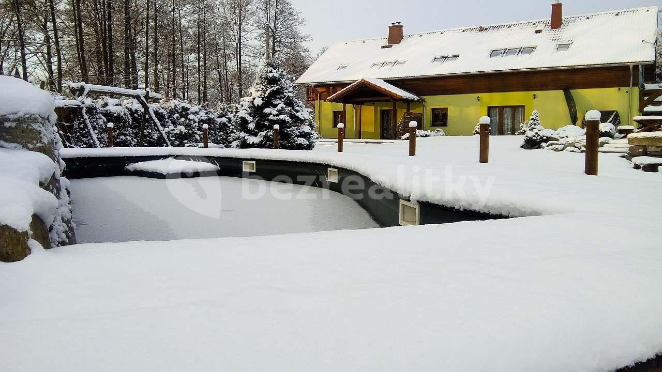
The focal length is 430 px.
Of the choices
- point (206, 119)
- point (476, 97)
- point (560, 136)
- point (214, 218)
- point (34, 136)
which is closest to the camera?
point (34, 136)

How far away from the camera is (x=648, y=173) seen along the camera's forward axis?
687 cm

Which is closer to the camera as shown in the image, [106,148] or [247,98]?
[106,148]

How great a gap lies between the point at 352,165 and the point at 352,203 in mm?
603

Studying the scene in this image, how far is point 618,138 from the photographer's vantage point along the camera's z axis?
12008mm

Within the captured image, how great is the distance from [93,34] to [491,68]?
18379 mm

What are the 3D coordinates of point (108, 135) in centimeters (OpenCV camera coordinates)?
(-601, -138, 1173)

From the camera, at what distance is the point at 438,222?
3.65 metres

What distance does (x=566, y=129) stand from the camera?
12.2 meters

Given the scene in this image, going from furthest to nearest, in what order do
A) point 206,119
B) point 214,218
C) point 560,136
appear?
point 206,119, point 560,136, point 214,218

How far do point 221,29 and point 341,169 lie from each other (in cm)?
2375

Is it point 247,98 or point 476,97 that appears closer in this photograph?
point 247,98

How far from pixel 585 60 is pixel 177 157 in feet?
54.1

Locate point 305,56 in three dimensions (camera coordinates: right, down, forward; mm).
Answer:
(-1899, -9647, 32156)

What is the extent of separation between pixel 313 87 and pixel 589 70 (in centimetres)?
1306

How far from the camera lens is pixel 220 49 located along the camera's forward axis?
93.3 ft

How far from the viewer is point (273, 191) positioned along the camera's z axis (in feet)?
25.2

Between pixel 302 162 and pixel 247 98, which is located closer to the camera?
pixel 302 162

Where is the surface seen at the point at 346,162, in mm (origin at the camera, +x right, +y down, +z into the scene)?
(249, -372, 6852)

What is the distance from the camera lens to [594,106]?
18156 millimetres

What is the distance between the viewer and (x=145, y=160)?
10250 mm

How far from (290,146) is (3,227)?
38.5ft

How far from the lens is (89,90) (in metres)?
11.6
